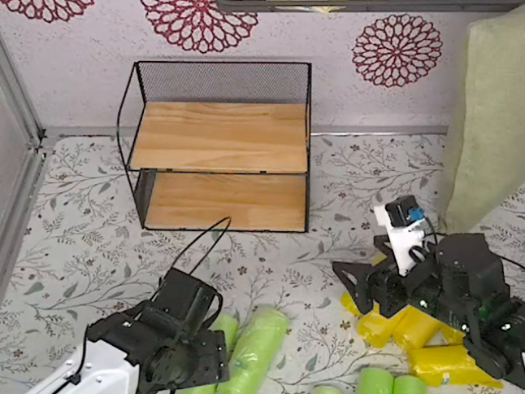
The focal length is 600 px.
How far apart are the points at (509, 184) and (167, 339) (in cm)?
63.2
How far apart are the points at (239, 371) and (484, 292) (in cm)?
39.9
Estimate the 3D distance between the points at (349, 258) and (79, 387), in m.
0.588
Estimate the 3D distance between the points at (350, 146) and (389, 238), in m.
0.504
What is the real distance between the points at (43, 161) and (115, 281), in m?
0.355
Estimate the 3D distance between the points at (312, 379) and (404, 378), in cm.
13.7
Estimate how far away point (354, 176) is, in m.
1.172
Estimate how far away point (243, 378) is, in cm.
87.5
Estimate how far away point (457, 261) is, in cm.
64.3
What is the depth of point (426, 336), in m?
0.911
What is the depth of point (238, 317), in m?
0.975
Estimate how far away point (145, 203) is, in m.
1.076
